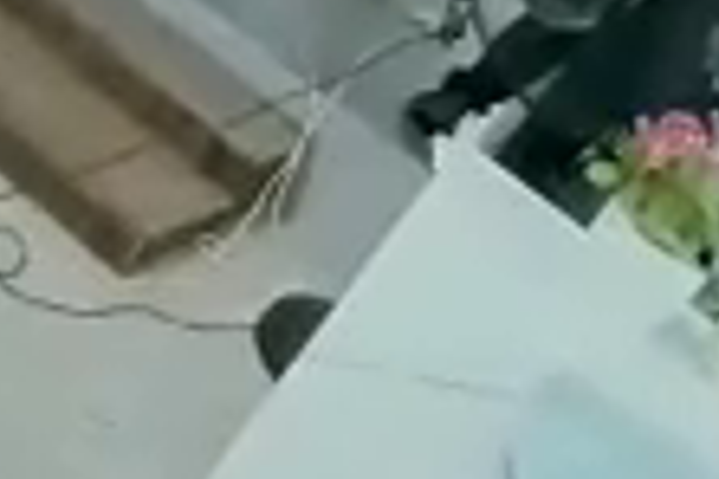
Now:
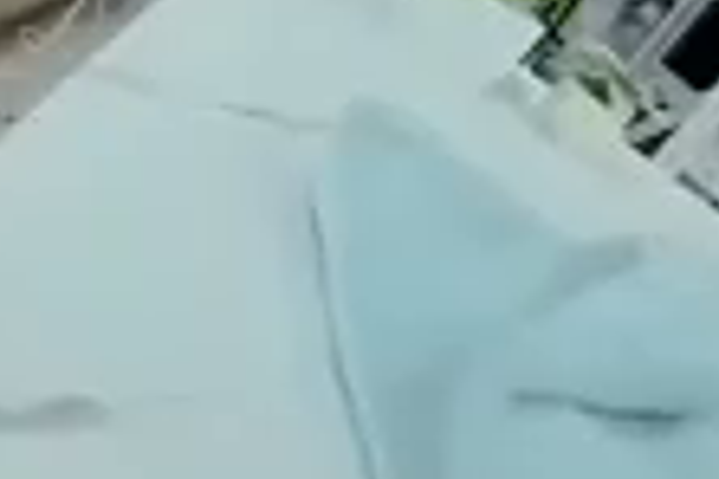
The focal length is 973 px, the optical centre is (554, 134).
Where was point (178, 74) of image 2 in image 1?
[383, 348]
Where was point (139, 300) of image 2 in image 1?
out of view
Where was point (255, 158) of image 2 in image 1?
[452, 427]
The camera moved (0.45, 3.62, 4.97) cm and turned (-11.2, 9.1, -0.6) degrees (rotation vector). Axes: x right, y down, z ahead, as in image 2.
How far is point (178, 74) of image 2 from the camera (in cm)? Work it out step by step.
Match in image 1: (383, 348)
Lens distortion: too large to triangulate
Depth ≈ 38.2 cm
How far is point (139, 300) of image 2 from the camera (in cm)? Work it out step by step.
Match in image 1: out of view, so can't triangulate
Depth ≈ 25.6 cm
